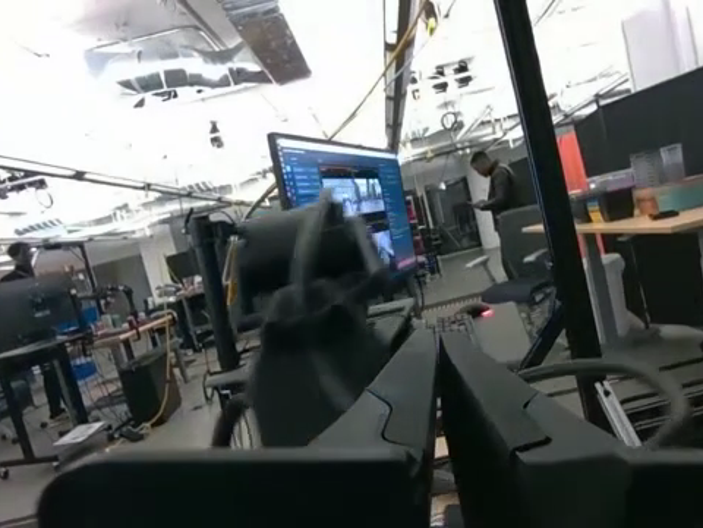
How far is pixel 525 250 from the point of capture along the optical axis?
3.50 meters

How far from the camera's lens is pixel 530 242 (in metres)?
3.48

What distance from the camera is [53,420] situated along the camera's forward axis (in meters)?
4.32

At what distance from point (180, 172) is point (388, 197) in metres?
4.18

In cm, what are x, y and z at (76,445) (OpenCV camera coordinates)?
(-208.0, 137.8, 376.5)

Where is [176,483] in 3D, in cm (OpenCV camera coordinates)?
(-1.3, 1.6, 3.6)

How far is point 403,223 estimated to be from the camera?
154.6 cm

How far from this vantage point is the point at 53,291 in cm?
403.5

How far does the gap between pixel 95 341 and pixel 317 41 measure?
3.18 meters

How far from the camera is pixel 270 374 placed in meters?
0.18

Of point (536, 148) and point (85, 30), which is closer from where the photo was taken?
point (536, 148)

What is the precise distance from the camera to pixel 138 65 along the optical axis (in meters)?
3.76

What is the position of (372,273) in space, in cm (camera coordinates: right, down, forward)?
(1.2, 0.5, 25.4)

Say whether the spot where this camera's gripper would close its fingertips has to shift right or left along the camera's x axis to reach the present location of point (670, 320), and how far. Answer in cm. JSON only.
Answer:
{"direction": "right", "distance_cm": 226.5}

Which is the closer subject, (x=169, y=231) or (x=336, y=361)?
(x=336, y=361)

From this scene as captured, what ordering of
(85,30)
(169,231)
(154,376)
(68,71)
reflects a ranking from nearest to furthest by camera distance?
(85,30) < (68,71) < (154,376) < (169,231)

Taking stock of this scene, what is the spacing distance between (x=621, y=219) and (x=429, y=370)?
9.337ft

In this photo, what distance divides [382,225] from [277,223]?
1.14 m

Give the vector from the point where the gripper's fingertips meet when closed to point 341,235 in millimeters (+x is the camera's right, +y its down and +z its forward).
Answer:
(-25, -36, 159)

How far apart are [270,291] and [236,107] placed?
5095mm

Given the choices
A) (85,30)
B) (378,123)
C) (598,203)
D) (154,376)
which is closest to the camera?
(598,203)

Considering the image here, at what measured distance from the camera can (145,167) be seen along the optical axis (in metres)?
5.09

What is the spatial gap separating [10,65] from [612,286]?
175.84 inches

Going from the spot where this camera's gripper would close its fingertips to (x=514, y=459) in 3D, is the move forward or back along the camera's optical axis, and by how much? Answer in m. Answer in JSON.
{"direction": "back", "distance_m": 0.051}

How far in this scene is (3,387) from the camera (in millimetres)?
3820

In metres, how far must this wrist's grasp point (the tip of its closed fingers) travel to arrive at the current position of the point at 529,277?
3.65
